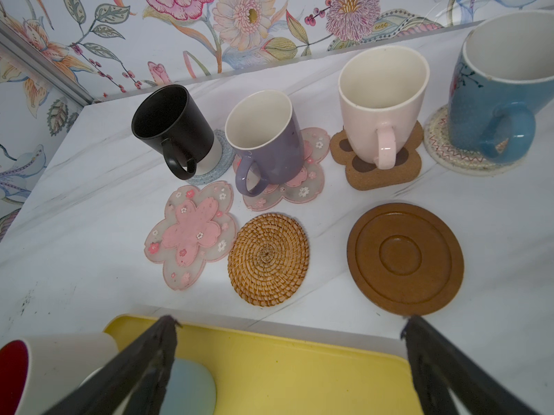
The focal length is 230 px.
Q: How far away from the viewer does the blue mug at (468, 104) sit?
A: 20.2 centimeters
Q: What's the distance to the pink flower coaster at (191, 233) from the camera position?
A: 35.0 centimeters
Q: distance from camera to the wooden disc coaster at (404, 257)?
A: 23.9 centimeters
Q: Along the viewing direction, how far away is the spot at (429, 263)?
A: 22.8 centimeters
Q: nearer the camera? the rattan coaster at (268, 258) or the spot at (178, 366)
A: the spot at (178, 366)
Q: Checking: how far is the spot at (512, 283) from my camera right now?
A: 20.7 centimeters
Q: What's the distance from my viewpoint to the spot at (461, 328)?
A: 20.8 centimeters
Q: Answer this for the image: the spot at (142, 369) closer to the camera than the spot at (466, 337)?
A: yes
